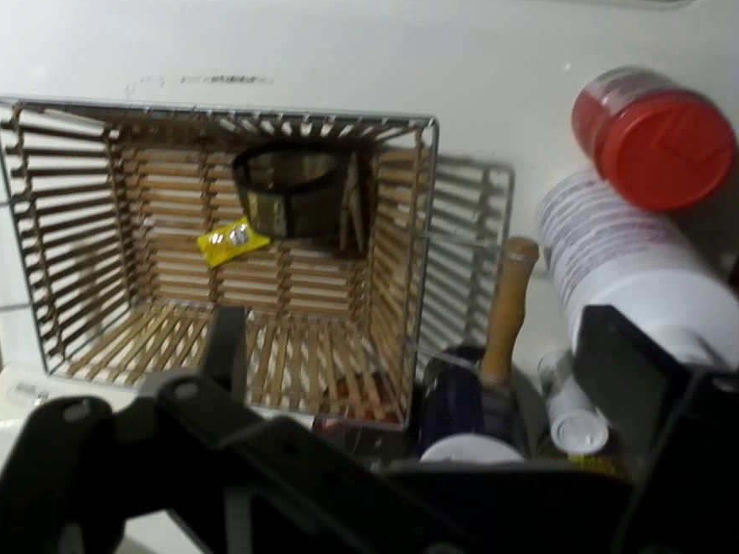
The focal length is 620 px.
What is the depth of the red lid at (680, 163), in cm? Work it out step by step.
Actual size ≈ 7.0 cm
Edge pixels: (625, 108), (710, 193)
Apparent size = √((710 − 625)² + (193 − 108)²) = 120 px
Depth = focal length × actual size ÷ apparent size = 620 × 7.0 ÷ 120 = 36.2 cm
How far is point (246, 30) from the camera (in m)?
0.526
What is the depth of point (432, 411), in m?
0.484
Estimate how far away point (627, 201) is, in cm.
38.5
